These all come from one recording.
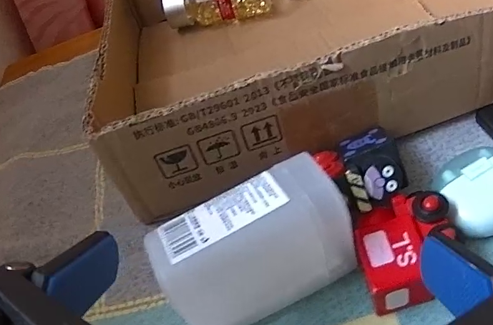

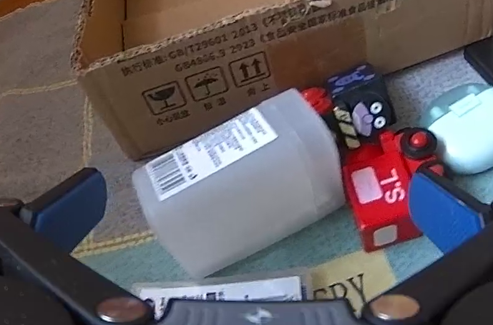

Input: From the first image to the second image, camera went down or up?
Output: down
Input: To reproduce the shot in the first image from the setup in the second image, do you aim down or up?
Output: up
